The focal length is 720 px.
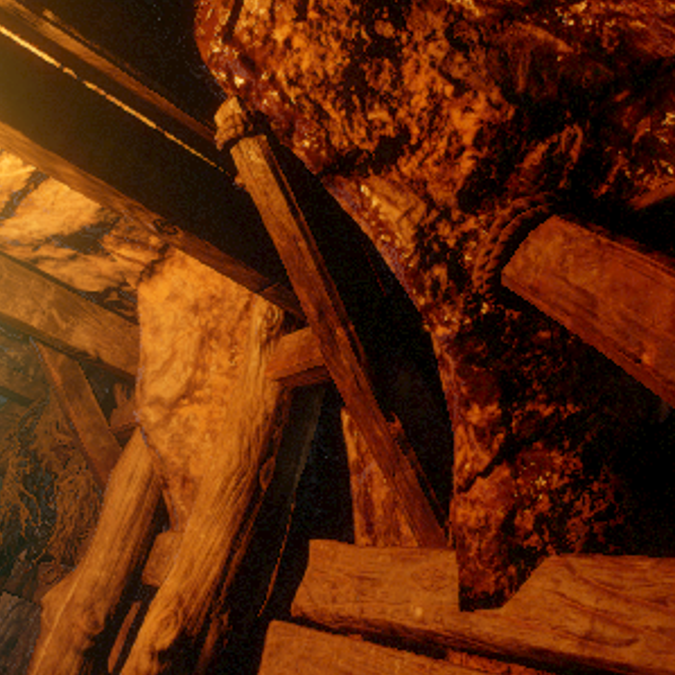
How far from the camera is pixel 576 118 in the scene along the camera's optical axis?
170cm

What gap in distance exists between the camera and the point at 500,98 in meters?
1.73

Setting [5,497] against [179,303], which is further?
[5,497]

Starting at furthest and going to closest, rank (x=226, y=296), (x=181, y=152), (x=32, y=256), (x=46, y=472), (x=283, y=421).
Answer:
1. (x=46, y=472)
2. (x=32, y=256)
3. (x=226, y=296)
4. (x=283, y=421)
5. (x=181, y=152)

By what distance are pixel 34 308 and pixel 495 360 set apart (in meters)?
2.74

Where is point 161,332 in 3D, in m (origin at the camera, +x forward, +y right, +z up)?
(3.44, -0.87, 0.02)

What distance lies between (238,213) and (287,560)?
136 centimetres

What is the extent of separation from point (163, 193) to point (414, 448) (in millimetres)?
1126

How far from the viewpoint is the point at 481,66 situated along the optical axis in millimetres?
1737

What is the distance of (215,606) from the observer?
234 centimetres

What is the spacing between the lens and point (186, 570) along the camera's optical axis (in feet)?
7.88

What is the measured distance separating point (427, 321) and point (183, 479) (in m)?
1.84

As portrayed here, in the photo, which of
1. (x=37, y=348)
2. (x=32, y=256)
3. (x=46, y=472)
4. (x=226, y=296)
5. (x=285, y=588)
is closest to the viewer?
(x=285, y=588)

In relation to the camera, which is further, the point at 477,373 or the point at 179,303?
the point at 179,303

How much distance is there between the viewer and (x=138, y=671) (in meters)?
2.21

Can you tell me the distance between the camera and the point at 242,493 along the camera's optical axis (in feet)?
8.11

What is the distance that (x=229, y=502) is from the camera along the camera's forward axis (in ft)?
8.10

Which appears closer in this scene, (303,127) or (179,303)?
(303,127)

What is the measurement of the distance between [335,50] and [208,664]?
6.03ft

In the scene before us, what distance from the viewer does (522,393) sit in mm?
1686

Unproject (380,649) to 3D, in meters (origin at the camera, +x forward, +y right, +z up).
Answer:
(1.96, 0.10, -0.82)

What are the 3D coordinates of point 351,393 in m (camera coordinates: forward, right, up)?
(2.11, 0.03, -0.16)

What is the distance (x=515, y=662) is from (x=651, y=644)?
344 mm
